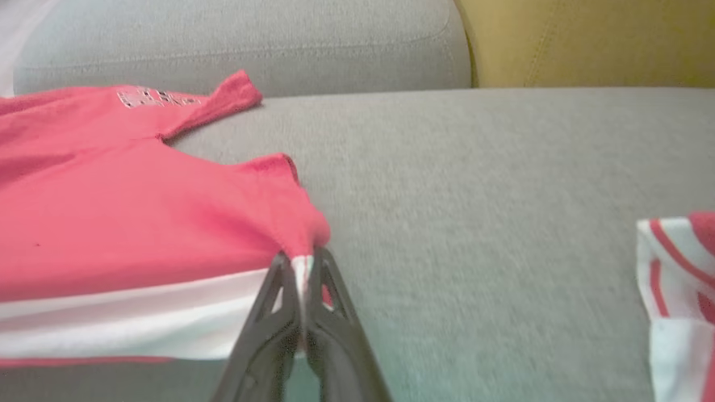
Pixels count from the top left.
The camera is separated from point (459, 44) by 48 cm.
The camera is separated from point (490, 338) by 16 cm.
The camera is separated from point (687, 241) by 16 cm.
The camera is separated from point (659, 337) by 15 cm.
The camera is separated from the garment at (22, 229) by 16 cm.
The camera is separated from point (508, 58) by 44 cm.
